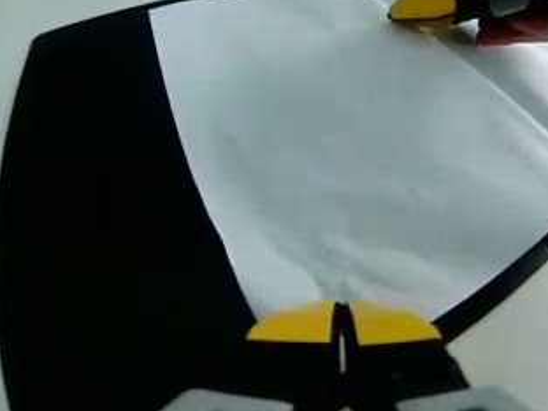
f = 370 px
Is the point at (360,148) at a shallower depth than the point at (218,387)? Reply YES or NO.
NO
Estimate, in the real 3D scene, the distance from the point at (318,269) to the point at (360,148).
66 millimeters
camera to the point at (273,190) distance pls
161 millimeters
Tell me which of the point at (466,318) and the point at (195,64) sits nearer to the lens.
the point at (466,318)
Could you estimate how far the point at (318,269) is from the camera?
139 millimeters
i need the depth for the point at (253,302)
132 millimeters
